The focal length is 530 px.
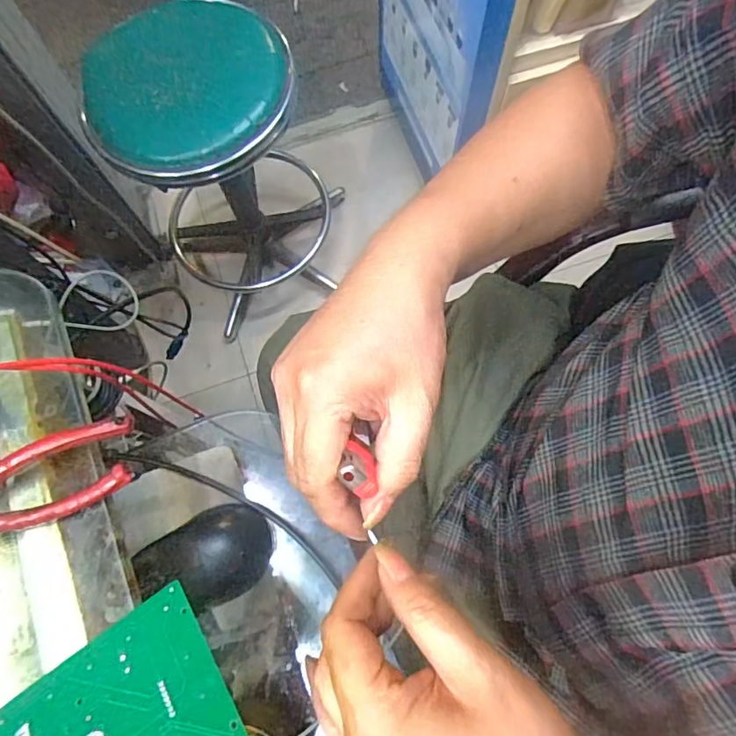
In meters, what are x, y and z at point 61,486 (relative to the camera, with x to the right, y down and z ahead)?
(-0.187, 0.072, 0.323)

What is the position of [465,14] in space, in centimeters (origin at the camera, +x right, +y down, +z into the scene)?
(15.1, -54.6, 80.4)

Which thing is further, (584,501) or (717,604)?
(584,501)

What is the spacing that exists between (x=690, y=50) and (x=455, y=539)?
374 millimetres

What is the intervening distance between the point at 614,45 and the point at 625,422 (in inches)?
8.62

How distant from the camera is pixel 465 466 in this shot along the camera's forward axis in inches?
18.76

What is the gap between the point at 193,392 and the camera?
120.2 centimetres

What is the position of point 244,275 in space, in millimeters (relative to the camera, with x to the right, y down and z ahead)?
(-312, -235, 1326)

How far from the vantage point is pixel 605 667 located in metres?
0.315

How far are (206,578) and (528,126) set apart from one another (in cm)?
38.3

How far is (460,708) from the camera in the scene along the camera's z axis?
211mm

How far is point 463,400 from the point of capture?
51.1cm

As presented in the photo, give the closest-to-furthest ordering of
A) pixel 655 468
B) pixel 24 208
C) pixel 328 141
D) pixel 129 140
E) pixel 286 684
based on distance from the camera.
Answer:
pixel 655 468, pixel 286 684, pixel 129 140, pixel 24 208, pixel 328 141

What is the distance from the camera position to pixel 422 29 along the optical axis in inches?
39.95

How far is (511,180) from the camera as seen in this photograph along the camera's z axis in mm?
316

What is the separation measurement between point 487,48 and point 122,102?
55.2 cm

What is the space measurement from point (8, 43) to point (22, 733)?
0.983m

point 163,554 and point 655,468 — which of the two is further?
point 163,554

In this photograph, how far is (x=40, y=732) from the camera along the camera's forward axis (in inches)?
10.24

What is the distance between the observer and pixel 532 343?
509mm

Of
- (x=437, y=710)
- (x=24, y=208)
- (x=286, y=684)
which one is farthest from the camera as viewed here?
(x=24, y=208)

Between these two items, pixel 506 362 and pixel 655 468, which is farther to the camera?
pixel 506 362

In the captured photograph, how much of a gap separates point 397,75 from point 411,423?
1341mm
